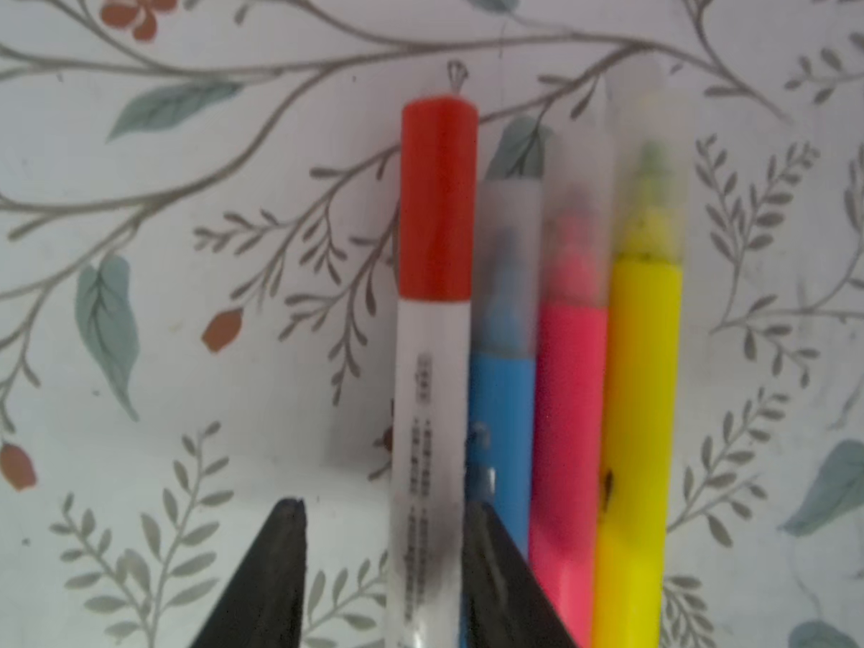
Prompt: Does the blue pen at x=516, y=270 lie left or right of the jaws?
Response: right

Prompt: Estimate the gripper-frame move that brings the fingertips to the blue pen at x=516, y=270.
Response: right: 3.1 cm, up: 3.6 cm and forward: 3.3 cm

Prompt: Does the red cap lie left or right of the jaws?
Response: right

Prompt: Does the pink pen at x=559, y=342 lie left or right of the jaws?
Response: right

